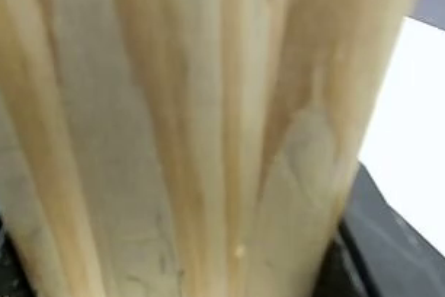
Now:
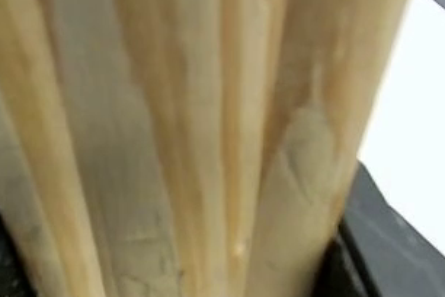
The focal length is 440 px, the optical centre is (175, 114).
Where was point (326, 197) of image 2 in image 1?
on the gripper
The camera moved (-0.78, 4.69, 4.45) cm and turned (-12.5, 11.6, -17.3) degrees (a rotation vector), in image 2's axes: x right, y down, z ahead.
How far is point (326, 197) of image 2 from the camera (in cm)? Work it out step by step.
In image 1: it moves with the camera, so can't triangulate
Depth by eye ≈ 5.6 cm
